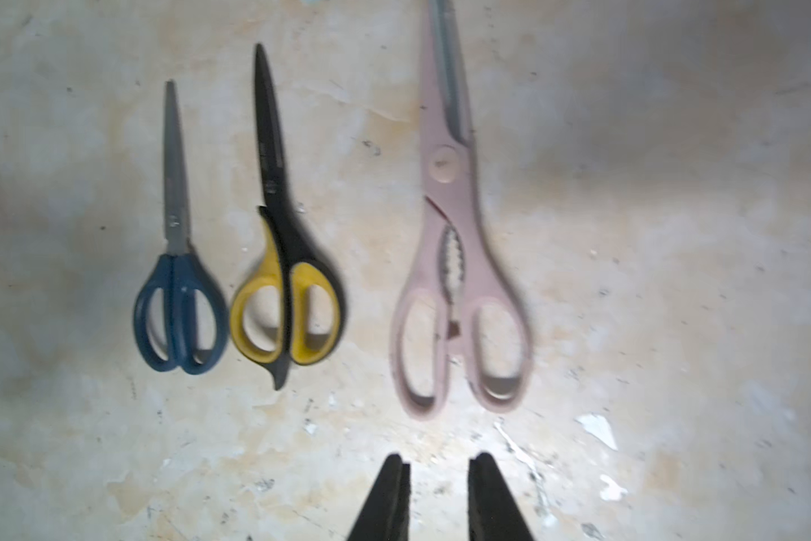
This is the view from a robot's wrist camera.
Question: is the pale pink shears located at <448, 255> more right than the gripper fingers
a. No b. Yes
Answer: b

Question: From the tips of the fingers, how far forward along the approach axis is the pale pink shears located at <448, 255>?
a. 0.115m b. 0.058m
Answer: a

